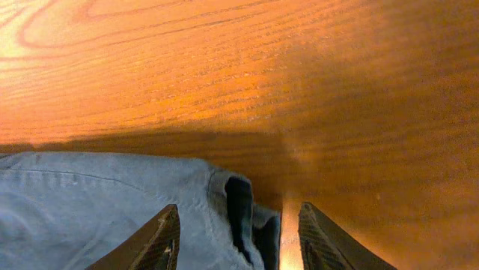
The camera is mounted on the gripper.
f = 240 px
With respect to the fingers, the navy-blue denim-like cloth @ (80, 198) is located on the left.
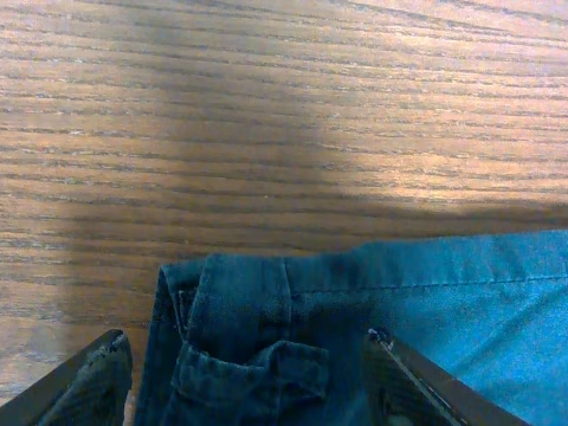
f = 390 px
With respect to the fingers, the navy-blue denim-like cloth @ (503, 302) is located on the right.
